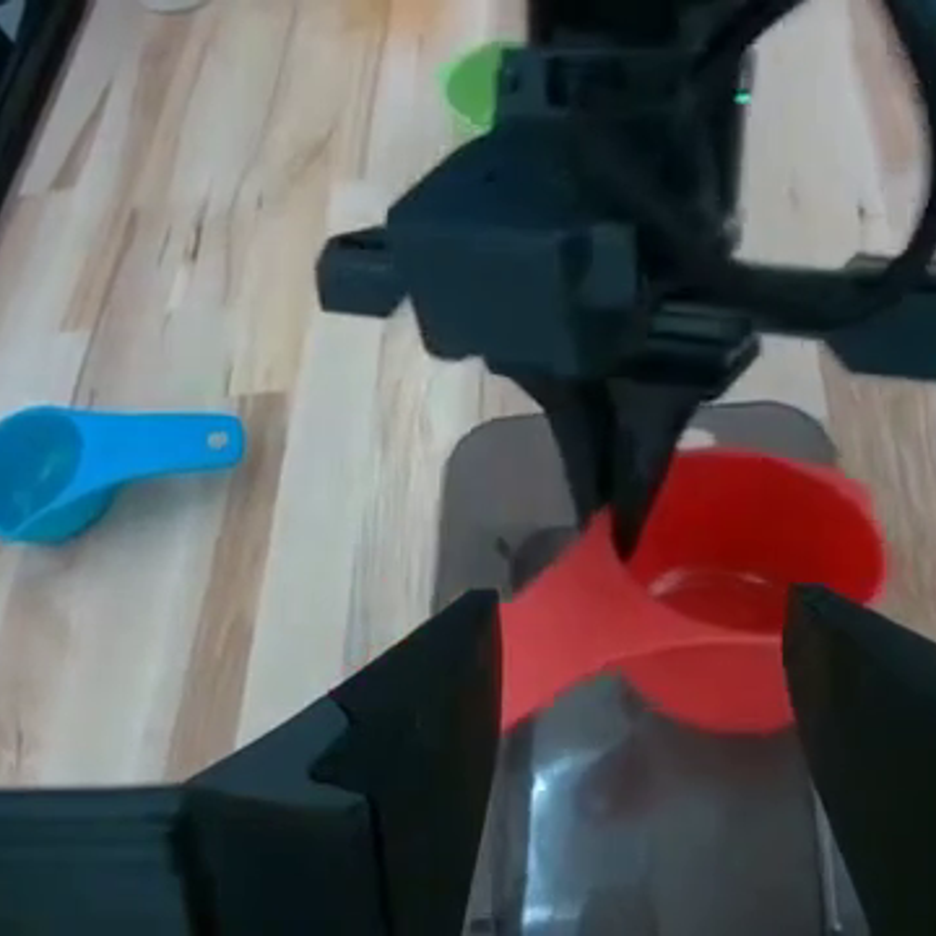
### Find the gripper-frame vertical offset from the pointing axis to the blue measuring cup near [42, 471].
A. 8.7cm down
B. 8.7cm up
A.

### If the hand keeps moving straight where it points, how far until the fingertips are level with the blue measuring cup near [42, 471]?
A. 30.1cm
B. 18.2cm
A.

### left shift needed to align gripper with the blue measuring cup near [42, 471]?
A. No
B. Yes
B.

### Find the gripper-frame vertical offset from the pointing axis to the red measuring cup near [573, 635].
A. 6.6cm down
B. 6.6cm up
A.

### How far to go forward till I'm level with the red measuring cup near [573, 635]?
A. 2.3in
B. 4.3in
B.

